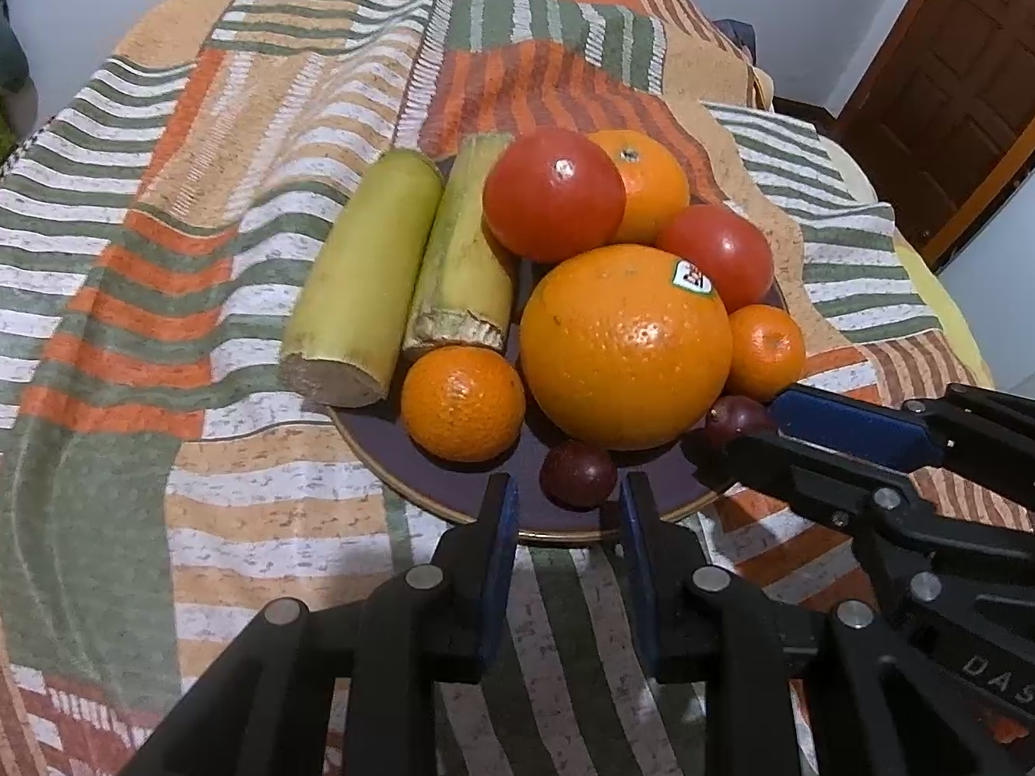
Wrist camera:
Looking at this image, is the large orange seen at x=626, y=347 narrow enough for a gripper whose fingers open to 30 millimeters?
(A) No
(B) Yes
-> A
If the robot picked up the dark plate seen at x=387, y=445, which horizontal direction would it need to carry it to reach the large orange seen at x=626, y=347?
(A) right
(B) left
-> A
